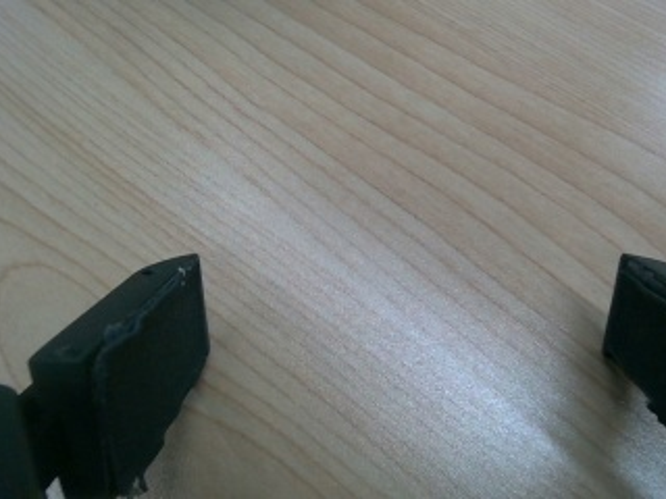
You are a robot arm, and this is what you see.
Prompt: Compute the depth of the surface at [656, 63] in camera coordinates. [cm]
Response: 13.3 cm, roughly.

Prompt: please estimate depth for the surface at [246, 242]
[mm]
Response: About 114 mm.

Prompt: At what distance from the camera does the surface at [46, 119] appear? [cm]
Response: Roughly 13.9 cm from the viewpoint.

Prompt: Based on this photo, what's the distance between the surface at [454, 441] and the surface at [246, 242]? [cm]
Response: Around 6.6 cm, point to point.

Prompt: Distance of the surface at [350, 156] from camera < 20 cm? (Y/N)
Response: Y

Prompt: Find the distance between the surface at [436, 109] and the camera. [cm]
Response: It's roughly 13.0 cm from the lens.

